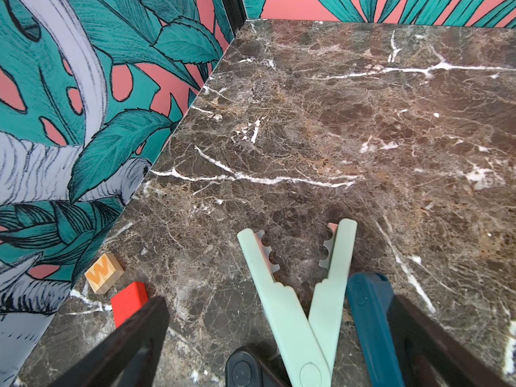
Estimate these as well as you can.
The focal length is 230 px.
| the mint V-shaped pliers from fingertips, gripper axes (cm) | right: 2.4 / down: 10.3 / forward: 4.7 |
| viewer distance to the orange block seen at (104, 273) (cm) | 25.6 |
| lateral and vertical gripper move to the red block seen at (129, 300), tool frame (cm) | left: 15.2 / down: 12.6 |
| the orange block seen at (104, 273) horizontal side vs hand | left |
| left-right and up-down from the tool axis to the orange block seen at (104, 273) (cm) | left: 19.3 / down: 11.8 |
